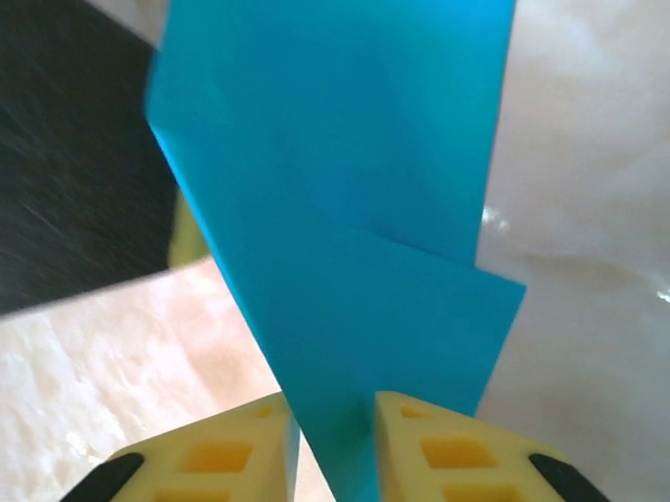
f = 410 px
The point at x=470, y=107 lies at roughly 0.097 m from the camera.
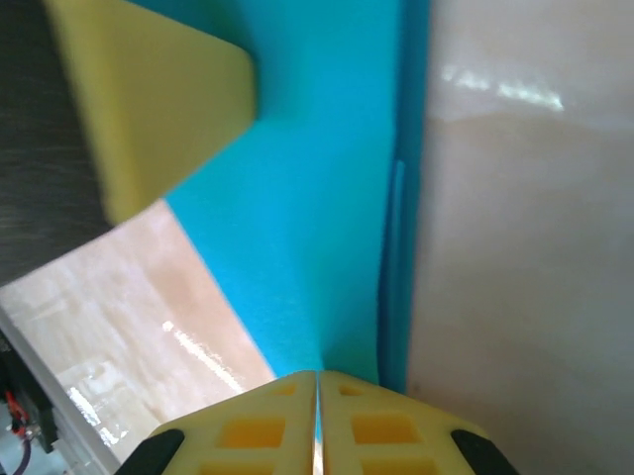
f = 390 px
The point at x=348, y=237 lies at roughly 0.079 m from the camera.
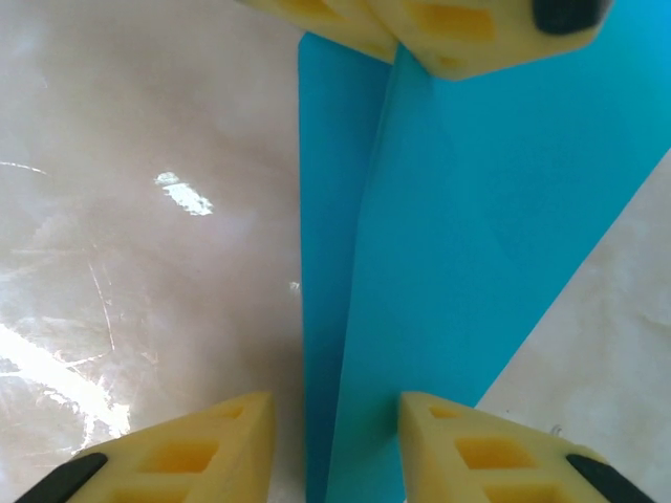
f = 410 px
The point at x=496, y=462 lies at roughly 0.071 m from the camera.
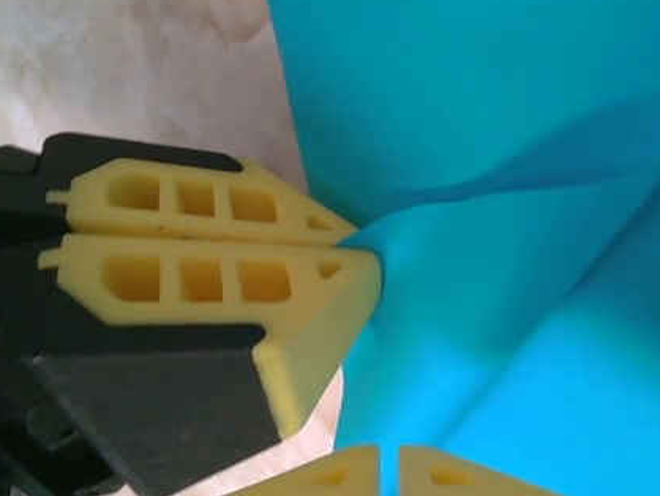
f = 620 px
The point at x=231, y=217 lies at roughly 0.124 m from the camera.
